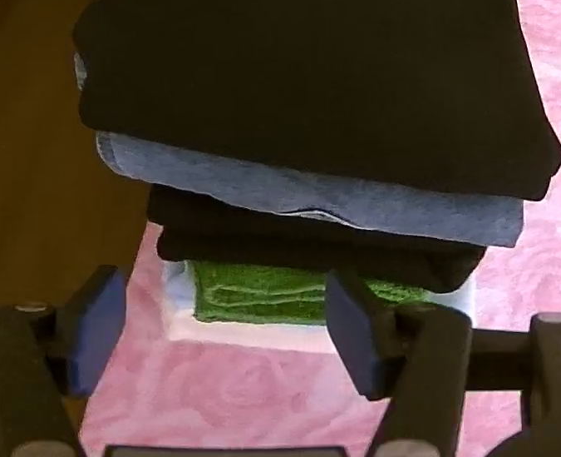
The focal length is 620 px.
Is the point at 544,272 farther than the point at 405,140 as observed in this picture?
Yes

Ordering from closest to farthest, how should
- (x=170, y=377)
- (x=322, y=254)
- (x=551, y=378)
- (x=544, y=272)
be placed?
(x=551, y=378) < (x=322, y=254) < (x=170, y=377) < (x=544, y=272)

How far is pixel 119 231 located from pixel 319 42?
89.8 centimetres

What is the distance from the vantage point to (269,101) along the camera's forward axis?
316 mm

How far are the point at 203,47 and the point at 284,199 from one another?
9.3cm

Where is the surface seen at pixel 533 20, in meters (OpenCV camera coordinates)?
(0.327, -0.252, 0.713)

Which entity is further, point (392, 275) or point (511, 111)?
point (392, 275)

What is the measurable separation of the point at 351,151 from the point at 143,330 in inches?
10.21

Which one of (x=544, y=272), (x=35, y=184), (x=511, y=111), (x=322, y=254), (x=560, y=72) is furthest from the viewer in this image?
(x=35, y=184)

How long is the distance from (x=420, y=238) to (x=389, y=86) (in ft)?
0.301

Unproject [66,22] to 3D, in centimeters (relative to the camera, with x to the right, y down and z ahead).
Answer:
(-52.7, -50.2, 141.3)

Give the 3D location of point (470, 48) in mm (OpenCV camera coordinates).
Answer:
(108, -97, 327)

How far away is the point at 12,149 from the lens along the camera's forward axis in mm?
1240

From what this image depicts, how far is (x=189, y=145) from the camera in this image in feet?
1.041

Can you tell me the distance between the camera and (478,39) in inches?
13.00

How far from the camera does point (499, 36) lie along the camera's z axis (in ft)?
1.090

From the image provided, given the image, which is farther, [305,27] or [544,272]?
[544,272]

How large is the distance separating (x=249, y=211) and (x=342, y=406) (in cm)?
19.8

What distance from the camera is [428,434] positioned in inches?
2.79

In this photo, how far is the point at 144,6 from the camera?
1.103 feet

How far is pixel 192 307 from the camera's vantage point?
0.448m

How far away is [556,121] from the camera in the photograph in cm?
63.8

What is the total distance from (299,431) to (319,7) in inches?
12.01
